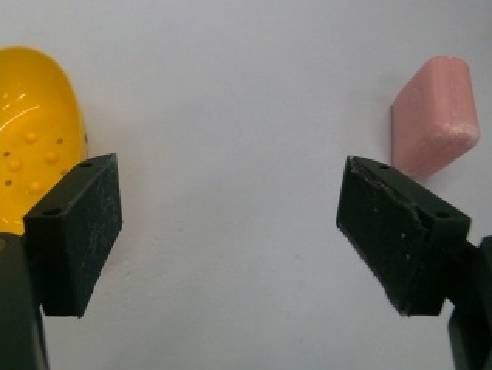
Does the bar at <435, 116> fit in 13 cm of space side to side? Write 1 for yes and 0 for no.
1
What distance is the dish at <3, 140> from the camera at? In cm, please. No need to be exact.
Around 20 cm.
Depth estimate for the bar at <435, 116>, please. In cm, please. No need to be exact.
Around 21 cm.
